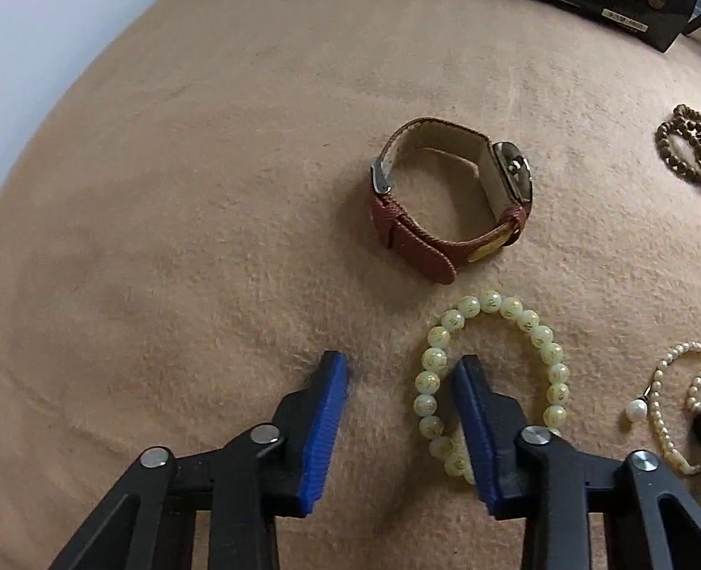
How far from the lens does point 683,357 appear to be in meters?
0.106

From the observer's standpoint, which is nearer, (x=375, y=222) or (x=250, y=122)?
(x=375, y=222)

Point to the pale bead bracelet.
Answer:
[492, 381]

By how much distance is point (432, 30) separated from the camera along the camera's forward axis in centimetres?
18.7

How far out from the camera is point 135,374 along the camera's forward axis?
4.76 inches

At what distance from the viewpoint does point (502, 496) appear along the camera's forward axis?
0.194 feet

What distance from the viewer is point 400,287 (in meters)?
0.127

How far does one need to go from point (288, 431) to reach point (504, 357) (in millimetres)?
74

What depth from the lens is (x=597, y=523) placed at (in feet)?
0.297

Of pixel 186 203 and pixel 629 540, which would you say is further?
pixel 186 203

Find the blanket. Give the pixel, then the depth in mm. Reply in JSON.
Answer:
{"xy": [183, 189], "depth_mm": 149}

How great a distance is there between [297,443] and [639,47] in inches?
13.93

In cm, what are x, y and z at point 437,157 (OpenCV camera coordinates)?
(3.5, -5.3, 14.6)

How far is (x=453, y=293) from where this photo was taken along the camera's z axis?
0.125 m

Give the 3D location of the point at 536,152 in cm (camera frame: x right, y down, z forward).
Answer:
(8.3, -6.0, 14.6)

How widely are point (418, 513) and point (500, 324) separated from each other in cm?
6.9

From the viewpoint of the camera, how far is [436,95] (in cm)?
16.2

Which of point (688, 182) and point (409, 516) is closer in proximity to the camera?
point (409, 516)

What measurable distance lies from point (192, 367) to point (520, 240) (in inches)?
5.06
